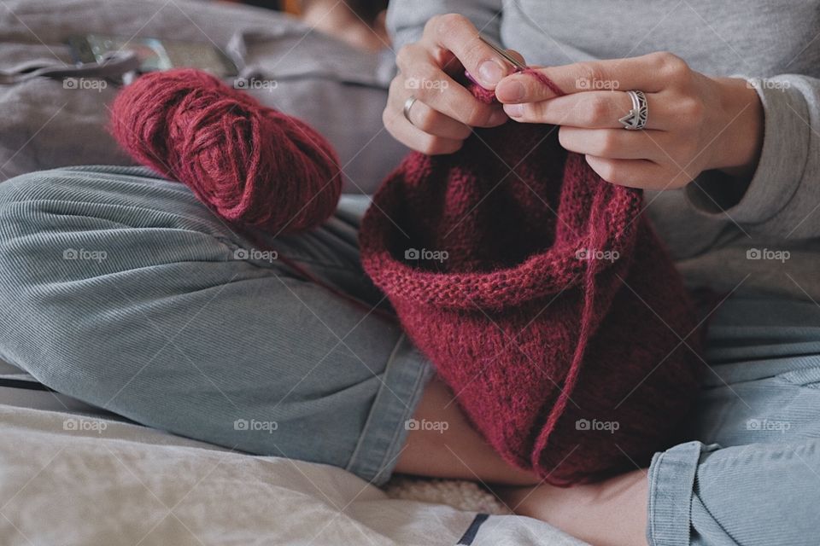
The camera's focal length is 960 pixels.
Q: Camera-to-burgundy knitted piece range? Measure in metres. Just the number.
A: 0.534
Q: Could you estimate how far the ball of yarn located at (229, 149) is from the camera? Measure in metres. Just the number.
A: 0.533
Q: What's farther from the viewpoint: the surface at (762, 182) or the surface at (814, 458)?
A: surface at (762, 182)
Q: Does the gap between the lens and the surface at (283, 156) exceed 1.2m? (Y/N)
A: N
Q: Please report the distance between the lens and the surface at (729, 147). Measure in metres. Just the number.
A: 0.539
Q: Roughly how far is the surface at (814, 458) from the ball of yarn located at (229, 149) in the actual scene? Measure in metres. Just the number.
A: 0.346
Q: Taking depth into account, what's the distance between the surface at (729, 147) and the burgundy knitted piece located at (537, 299)? Measure in metres. Just the number.
A: 0.138
